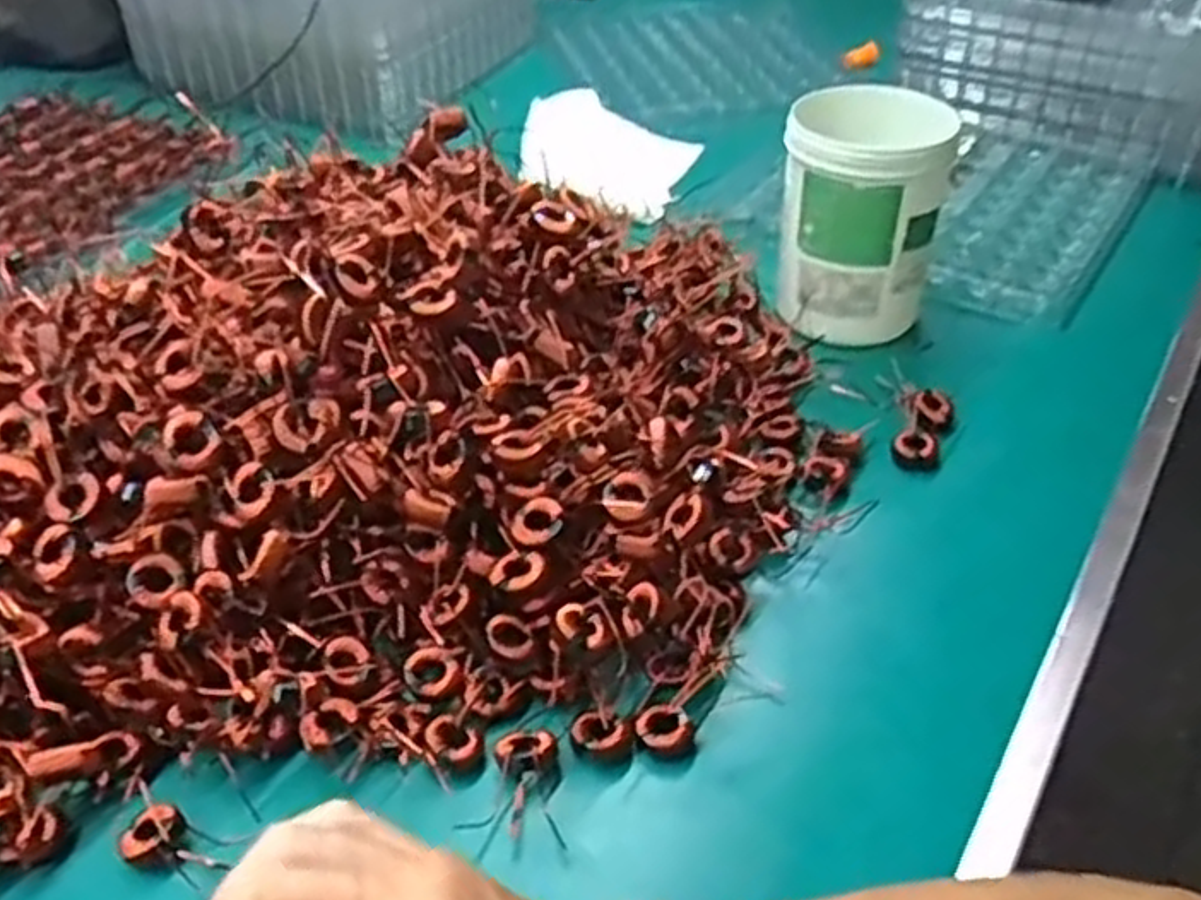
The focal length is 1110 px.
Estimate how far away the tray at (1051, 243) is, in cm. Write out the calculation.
Edge pixels: (944, 207), (1110, 256)
Actual size ~ 13.8 cm
Apparent size = sqrt((1110 - 944)**2 + (256 - 207)**2) = 173 px
Distance from the camera = focal length * actual size / apparent size = 1110 * 13.8 / 173 = 88.5 cm
